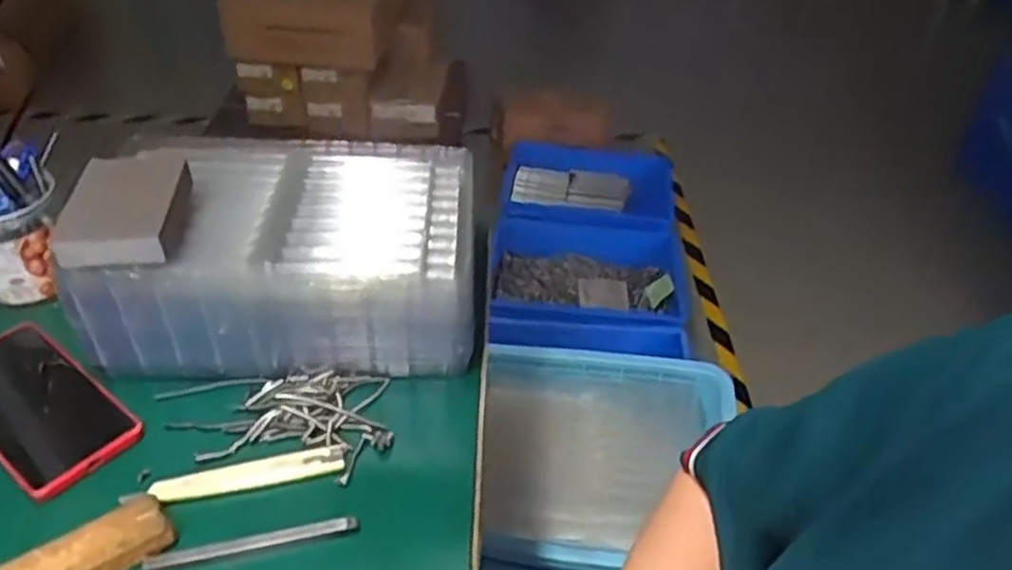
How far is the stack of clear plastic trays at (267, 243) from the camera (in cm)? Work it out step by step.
Edges: (58, 259), (474, 259)
Physical span ≈ 33.4 cm
Apparent span = 474 - 58 = 416 px
Focal length ≈ 760 px
Distance = focal length × physical span / apparent span = 760 × 33.4 / 416 = 61.0 cm
